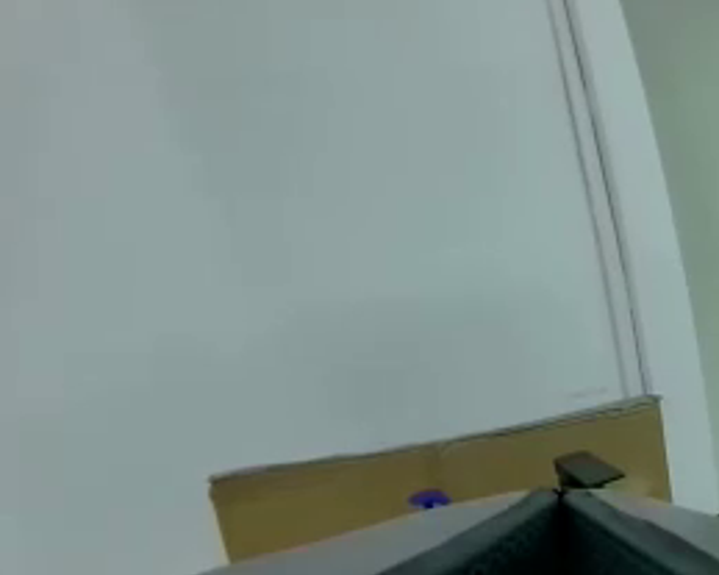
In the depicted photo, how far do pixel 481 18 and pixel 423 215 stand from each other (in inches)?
14.32

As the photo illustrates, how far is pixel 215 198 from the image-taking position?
2.068 ft

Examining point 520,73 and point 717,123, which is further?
point 717,123

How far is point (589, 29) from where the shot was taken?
22.11 inches

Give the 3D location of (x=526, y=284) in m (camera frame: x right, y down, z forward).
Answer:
(0.226, -0.004, 0.552)

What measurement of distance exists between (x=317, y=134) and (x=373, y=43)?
17.6 centimetres

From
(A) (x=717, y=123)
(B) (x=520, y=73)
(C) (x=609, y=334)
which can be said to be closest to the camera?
(C) (x=609, y=334)

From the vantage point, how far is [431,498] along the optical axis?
43.7 cm

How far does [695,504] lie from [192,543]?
734 millimetres

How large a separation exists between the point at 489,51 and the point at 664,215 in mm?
389

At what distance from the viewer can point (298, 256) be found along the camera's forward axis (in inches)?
23.69

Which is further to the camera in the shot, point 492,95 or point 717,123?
point 717,123

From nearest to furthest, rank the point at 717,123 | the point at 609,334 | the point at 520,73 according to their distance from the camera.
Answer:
1. the point at 609,334
2. the point at 520,73
3. the point at 717,123

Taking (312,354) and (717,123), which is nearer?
(312,354)

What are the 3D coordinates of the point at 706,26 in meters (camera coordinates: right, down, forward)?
(0.822, -0.717, 0.719)

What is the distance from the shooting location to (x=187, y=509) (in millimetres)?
585

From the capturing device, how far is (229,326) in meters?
0.605

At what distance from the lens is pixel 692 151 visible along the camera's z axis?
0.695 m

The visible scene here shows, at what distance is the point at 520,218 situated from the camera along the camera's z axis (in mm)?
566

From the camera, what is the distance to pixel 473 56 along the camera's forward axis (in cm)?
60.8

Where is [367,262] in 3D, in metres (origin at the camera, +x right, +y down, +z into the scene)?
(0.010, -0.034, 0.588)

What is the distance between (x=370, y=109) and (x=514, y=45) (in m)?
0.263

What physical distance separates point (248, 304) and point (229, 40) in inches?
16.50
